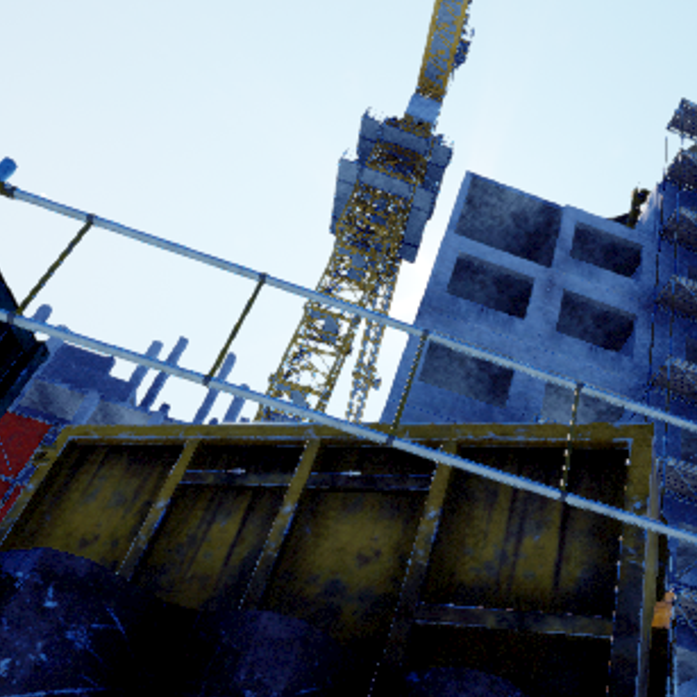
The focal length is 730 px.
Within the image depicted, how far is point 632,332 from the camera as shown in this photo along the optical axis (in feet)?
88.2

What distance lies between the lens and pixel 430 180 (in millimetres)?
48297

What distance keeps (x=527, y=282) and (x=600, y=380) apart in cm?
522

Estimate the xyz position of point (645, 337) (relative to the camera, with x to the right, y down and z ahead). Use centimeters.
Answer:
(1075, -43, 2495)

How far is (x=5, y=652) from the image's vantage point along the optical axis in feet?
5.22

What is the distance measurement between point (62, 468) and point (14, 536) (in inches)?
19.5

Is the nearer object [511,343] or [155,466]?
[155,466]

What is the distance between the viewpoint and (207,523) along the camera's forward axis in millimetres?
4004

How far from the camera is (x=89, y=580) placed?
172 centimetres

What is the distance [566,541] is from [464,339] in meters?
20.8

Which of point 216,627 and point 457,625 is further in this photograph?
point 457,625

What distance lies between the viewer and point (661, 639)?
10.0ft

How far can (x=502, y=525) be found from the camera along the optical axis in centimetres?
327

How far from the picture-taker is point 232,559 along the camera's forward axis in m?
3.76

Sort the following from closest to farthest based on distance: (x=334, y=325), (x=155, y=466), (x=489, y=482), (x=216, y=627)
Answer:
(x=216, y=627) → (x=489, y=482) → (x=155, y=466) → (x=334, y=325)

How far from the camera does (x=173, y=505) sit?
4180 mm

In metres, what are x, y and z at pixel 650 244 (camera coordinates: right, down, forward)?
(12.20, -4.19, 28.27)

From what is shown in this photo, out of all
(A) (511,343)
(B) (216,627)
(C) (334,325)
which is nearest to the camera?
(B) (216,627)

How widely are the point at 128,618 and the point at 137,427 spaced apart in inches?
119

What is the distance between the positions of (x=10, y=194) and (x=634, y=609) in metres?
2.77

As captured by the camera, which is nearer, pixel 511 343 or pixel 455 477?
pixel 455 477

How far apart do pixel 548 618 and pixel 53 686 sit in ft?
6.31

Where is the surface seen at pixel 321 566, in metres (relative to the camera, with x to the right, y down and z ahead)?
(-0.12, 1.07, 3.51)
